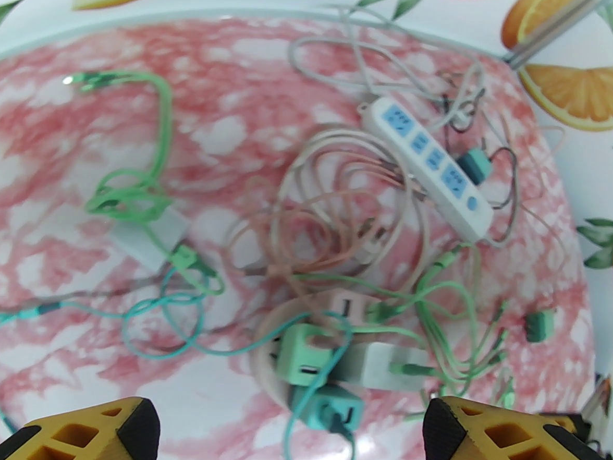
**Question:** Sweeping your gaze down the frame from its upper edge, which would you notice first, the white power strip or the white adapter block near (377, 367)?
**Answer:** the white power strip

**Question:** Suppose another picture is butted against this photo's right edge. Is the white power strip nearer that shared border than the opposite edge?
**Answer:** yes

**Question:** Hand placement for shoving the white adapter block near (377, 367) away from the gripper: right or left side of it, from the camera's view?
**Answer:** left

**Question:** If the photo is rotated 90 degrees clockwise, which ends up farther right: the light green cube plug near (299, 359) or the white power strip?
**Answer:** the white power strip

**Question:** Suppose the robot picks up the white power strip, then the darker teal plug near (332, 408). Which way does its hand move between the picks, left or right?
**Answer:** left

**Question:** Would a sideways shift to the camera's right take the gripper toward or away from the white adapter block near (377, 367)?
**Answer:** toward

